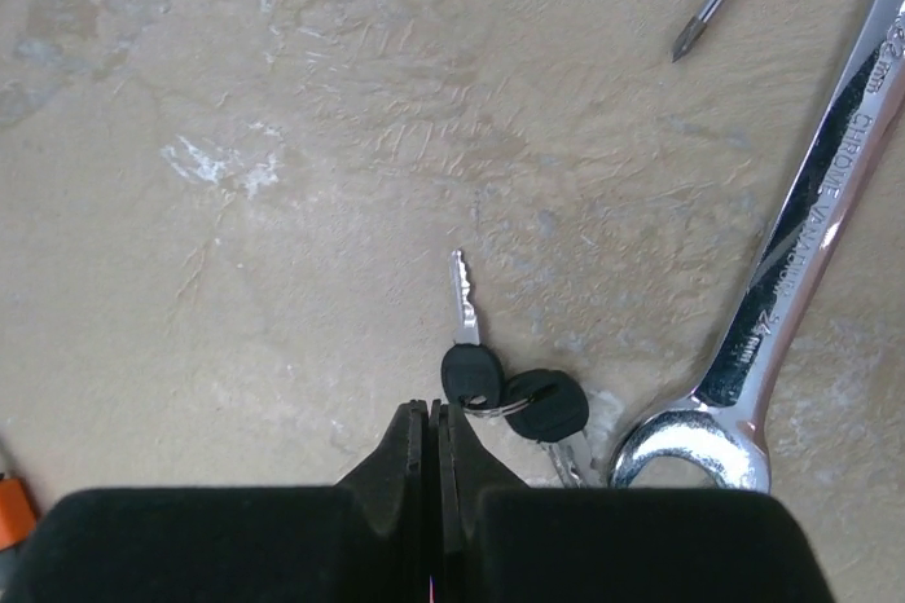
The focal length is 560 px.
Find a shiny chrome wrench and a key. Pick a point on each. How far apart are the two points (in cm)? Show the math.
Shiny chrome wrench: pixel (702, 428), depth ≈ 17.5 cm
Key: pixel (473, 379), depth ≈ 18.6 cm
Difference across the image ≈ 7.3 cm
Depth difference = 18.6 - 17.5 = 1.1 cm
Total distance = sqrt(difference across the image^2 + depth difference^2) = sqrt(7.3^2 + 1.1^2) = 7.4 cm
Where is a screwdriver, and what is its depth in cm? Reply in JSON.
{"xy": [694, 27], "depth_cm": 15.2}
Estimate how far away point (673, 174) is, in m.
0.167
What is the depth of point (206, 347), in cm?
21.4
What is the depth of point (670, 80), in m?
0.162
